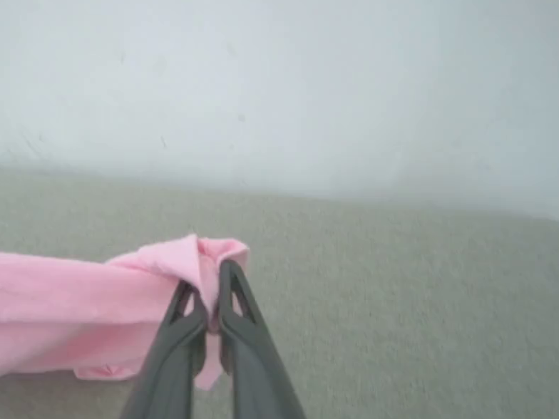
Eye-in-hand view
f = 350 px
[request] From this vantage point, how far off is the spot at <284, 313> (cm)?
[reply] The depth is 28.8 cm.
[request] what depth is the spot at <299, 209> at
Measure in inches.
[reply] That's 15.5 in.
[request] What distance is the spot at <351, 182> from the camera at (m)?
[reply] Roughly 0.525 m from the viewpoint.
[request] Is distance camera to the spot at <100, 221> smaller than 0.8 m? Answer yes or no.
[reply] yes
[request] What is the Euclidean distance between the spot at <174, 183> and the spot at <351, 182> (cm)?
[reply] Roughly 27.6 cm in a straight line.
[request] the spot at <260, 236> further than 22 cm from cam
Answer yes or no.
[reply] yes
